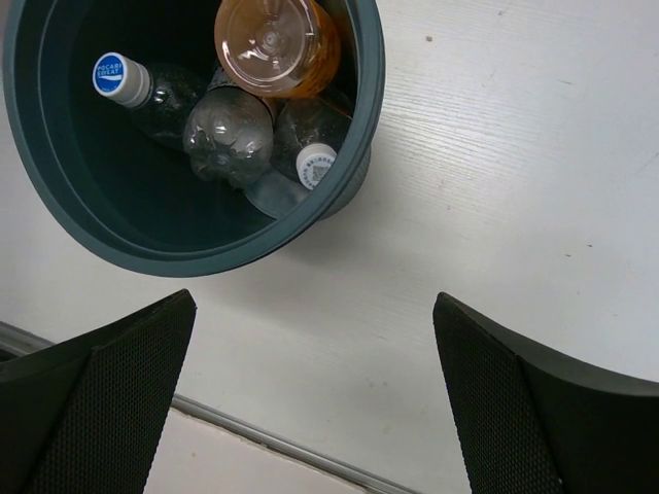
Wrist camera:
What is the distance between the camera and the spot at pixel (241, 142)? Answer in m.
0.272 m
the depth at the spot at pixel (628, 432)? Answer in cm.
5.2 cm
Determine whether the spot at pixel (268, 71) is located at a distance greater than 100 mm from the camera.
yes
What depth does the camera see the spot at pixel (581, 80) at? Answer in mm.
393 mm
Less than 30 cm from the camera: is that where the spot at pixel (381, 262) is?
no
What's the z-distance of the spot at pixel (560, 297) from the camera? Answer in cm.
40.8 cm
